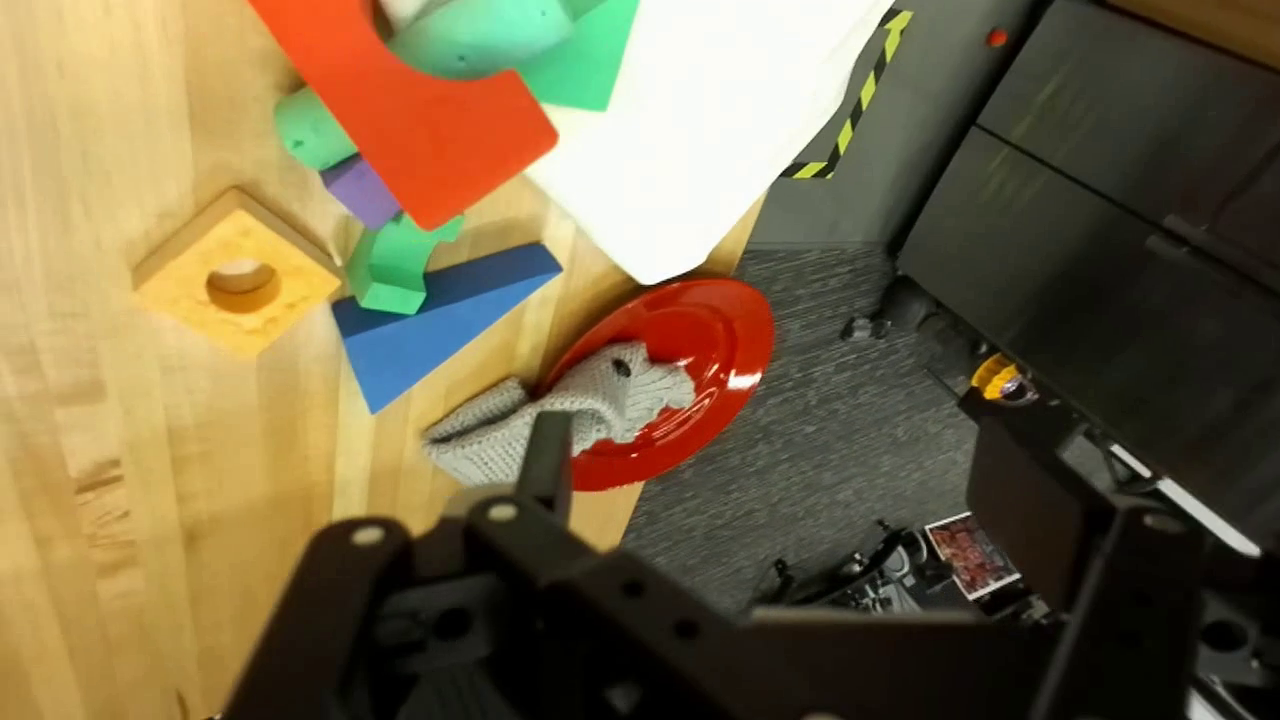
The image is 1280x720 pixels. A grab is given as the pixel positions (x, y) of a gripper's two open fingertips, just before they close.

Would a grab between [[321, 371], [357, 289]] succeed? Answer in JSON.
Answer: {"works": false, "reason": "misses"}

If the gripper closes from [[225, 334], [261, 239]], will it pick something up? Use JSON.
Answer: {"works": false, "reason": "too_narrow"}

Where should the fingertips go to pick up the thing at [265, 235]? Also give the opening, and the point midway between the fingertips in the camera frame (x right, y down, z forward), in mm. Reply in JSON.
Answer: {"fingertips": [[202, 356], [242, 264]], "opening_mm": 70, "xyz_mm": [-248, -28, 434]}

